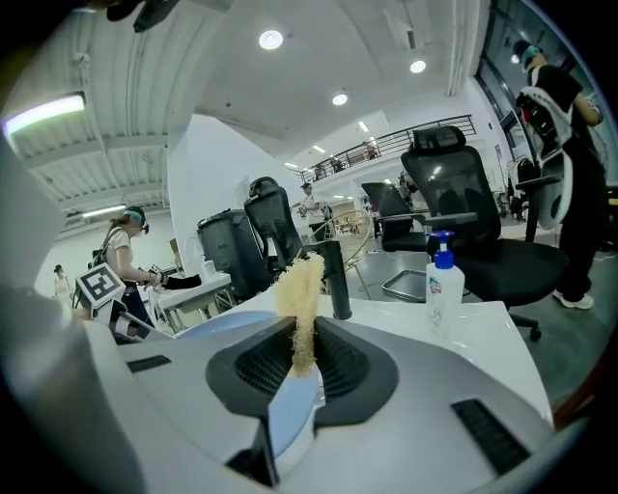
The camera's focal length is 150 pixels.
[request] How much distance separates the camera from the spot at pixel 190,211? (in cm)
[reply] Roughly 151.4 centimetres from the viewpoint.
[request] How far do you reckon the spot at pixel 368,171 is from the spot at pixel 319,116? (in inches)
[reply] My estimate is 119.1 inches.
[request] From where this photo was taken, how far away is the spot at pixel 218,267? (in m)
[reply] Its depth is about 1.416 metres.
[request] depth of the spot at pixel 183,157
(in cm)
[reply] Looks like 140.0 centimetres.
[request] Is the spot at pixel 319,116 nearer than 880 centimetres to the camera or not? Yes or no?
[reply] Yes
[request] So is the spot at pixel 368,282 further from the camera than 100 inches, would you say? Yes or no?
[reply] No
